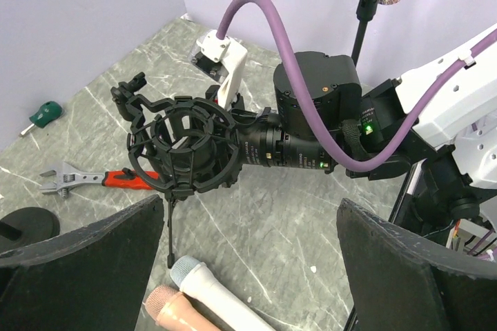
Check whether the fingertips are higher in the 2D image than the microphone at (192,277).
Yes.
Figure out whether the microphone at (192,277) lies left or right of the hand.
Relative to the end effector, the microphone at (192,277) falls on the left.
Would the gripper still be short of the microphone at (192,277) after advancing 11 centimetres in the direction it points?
no
